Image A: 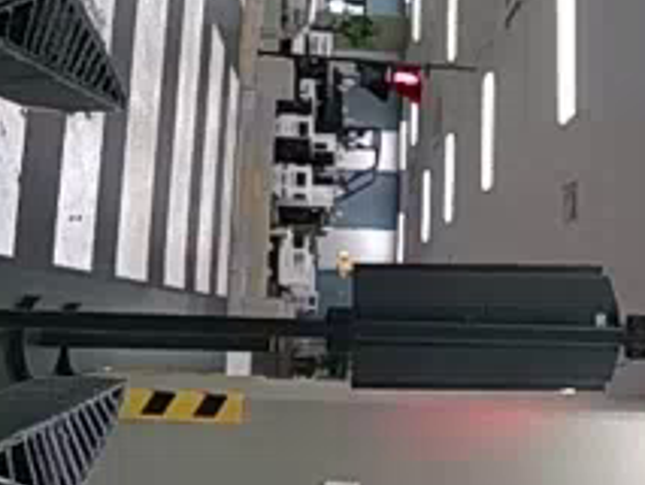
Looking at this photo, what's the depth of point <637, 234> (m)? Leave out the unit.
3.45
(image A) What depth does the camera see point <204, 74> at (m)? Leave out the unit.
5.19
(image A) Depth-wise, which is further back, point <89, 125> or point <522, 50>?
point <522, 50>
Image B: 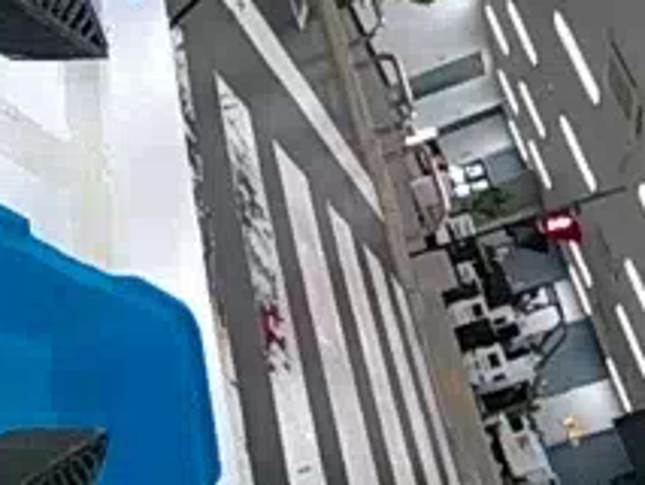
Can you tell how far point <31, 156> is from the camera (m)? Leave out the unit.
0.49
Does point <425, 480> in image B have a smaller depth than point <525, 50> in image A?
Yes
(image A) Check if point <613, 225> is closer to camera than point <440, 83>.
Yes
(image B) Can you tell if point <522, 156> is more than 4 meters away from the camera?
Yes
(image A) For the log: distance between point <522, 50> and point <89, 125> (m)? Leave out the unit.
4.15
